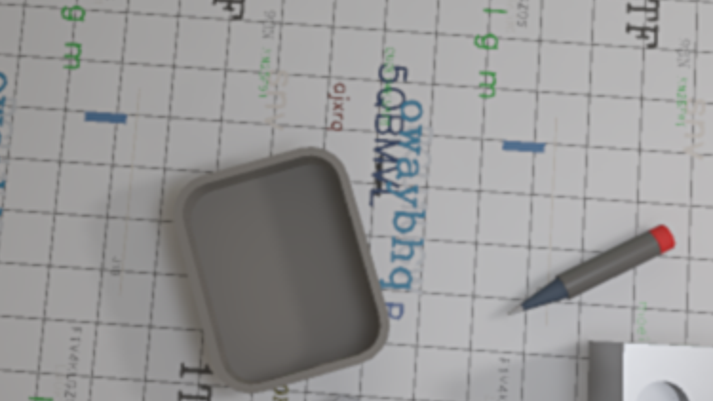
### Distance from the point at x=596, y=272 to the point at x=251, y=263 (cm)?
Approx. 19.5 centimetres.

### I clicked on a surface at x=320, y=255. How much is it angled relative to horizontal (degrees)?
Approx. 0°.

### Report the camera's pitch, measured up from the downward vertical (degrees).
Approx. 7°.

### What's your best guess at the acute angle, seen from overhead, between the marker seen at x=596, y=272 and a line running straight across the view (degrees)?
Approx. 26°.

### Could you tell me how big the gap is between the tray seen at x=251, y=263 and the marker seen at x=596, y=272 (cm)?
Approx. 6.8 centimetres.

